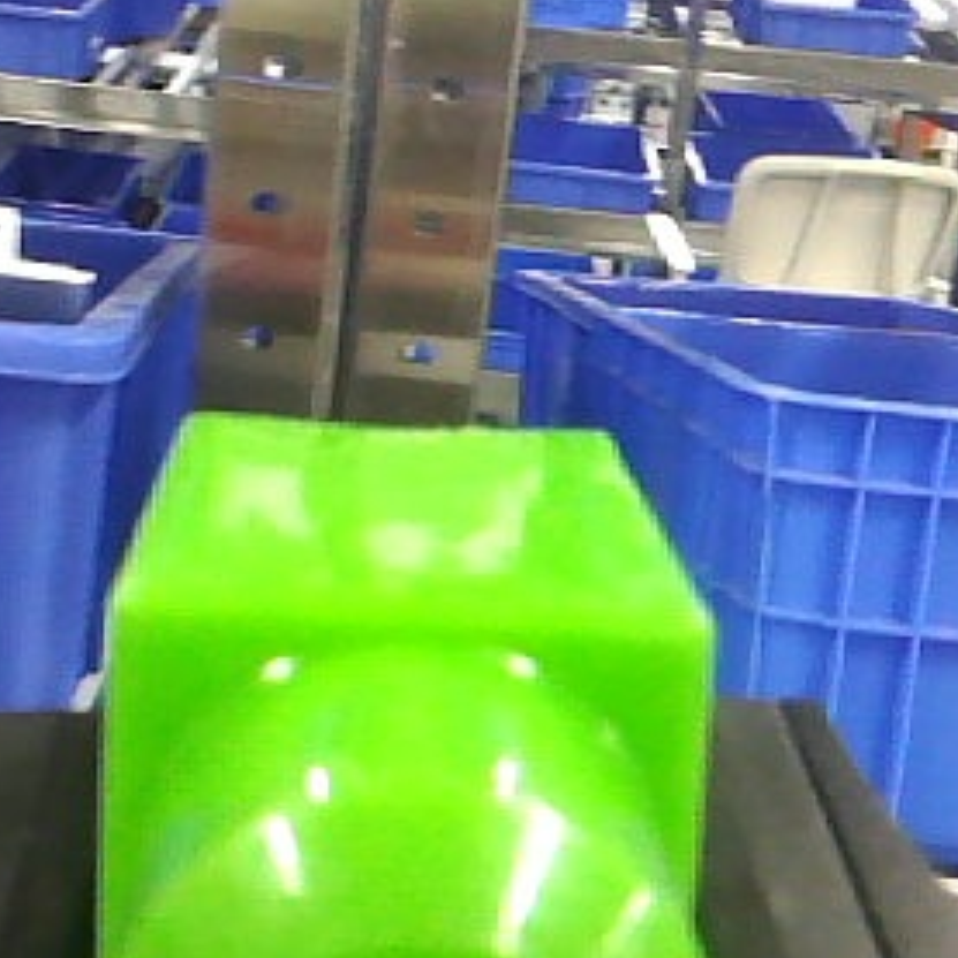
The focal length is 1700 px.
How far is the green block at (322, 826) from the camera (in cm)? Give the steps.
Actual size ~ 3.0 cm
Endpoints: (102, 826), (703, 826)
Size in the image = 703 - 102 = 601 px
Depth = focal length * actual size / size in the image = 1700 * 3.0 / 601 = 8.5 cm
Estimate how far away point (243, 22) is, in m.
0.566
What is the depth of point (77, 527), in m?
0.553
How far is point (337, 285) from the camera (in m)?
0.594
